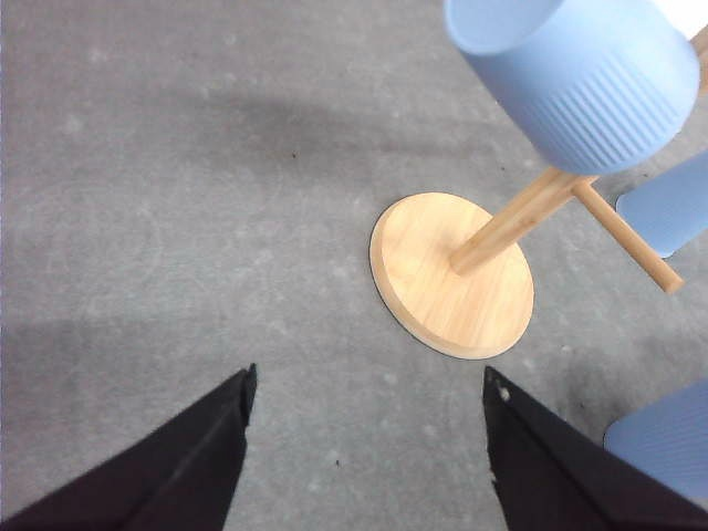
The image puts the point at [102, 205] at a depth of 343 mm.
A straight line from the point at [638, 352] to the point at [110, 183] would be 474 mm long.
The scene depth at the point at [424, 147] is 496 mm.
From the camera's viewpoint, the farther of the point at [638, 352] and the point at [460, 493] is the point at [638, 352].
The camera is separated from the point at [605, 389] by 438 mm.
From the point at [202, 488] to the point at [424, 147] it is 440 mm.
The z-distance from the camera to the point at [110, 183] is 352 mm.
